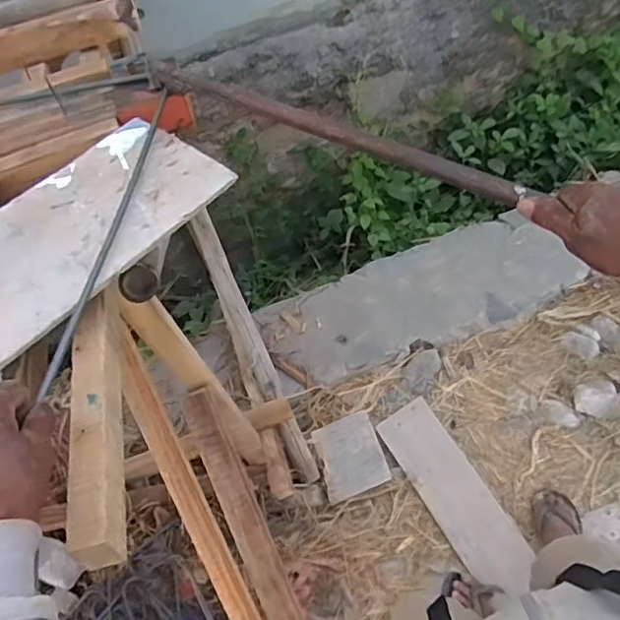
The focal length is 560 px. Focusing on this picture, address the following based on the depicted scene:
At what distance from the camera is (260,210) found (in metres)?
2.229

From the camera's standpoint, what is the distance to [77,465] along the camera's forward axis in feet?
1.585

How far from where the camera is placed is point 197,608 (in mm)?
1222

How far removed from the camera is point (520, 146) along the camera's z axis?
7.226ft

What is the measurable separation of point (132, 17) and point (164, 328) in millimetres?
544

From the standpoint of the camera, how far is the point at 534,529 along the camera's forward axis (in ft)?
4.339

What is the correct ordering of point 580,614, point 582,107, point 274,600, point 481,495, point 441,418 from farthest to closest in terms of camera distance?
point 582,107 → point 441,418 → point 481,495 → point 274,600 → point 580,614

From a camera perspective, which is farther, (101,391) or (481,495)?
(481,495)

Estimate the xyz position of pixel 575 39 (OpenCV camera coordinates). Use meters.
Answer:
(1.033, -1.052, 2.194)

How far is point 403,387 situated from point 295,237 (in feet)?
3.395

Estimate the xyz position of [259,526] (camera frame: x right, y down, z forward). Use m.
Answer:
(-0.103, 0.439, 1.144)

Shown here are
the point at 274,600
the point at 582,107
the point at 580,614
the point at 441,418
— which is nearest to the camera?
the point at 580,614

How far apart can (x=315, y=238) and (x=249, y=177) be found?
402 millimetres

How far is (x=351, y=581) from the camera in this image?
4.383 feet

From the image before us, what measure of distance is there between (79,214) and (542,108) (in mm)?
2057

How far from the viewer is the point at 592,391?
150.5 centimetres

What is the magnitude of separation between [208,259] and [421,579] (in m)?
0.958

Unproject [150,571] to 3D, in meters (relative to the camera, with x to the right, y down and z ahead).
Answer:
(-0.357, 0.583, 1.256)

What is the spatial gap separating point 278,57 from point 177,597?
1.677m

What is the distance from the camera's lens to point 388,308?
1.712 meters

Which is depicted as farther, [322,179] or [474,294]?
[322,179]

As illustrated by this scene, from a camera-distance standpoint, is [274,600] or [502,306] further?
[502,306]

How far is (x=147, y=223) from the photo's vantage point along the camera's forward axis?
603mm
